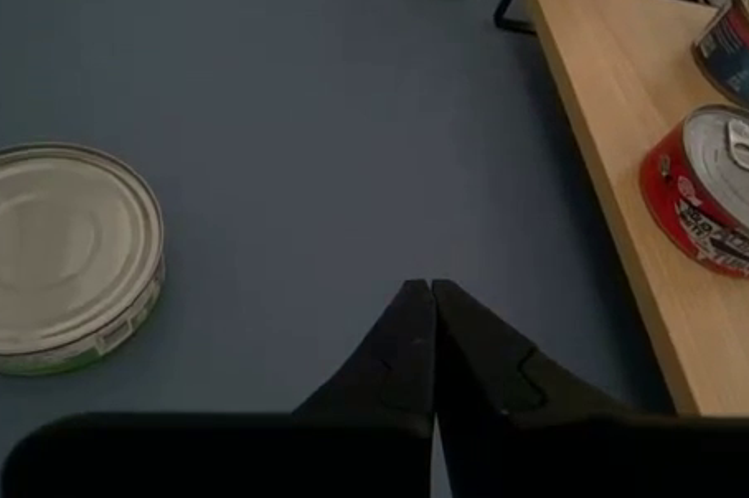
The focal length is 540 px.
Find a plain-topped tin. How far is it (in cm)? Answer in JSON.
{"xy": [25, 261], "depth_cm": 18.7}
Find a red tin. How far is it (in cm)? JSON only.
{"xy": [744, 182], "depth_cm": 25.4}
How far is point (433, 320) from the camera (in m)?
0.084
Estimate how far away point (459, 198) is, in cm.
29.7
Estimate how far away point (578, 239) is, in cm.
30.4
